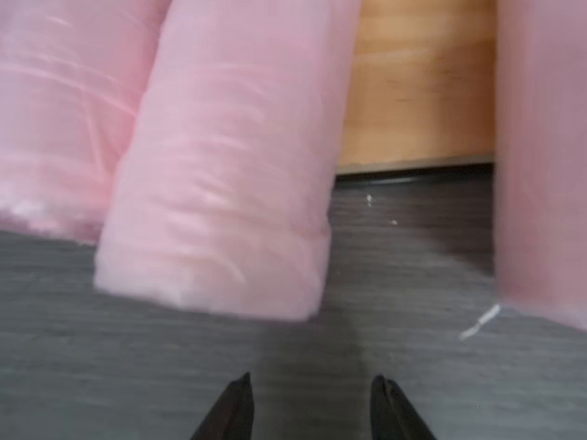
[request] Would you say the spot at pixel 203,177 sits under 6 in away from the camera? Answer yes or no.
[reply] Yes
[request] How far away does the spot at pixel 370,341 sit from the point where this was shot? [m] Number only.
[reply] 0.11
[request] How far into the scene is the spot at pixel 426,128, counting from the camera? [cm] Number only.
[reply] 11
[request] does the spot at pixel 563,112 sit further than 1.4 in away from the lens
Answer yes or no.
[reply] Yes
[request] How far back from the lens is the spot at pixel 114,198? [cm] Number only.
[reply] 7
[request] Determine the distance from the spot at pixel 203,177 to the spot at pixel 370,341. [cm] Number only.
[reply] 8
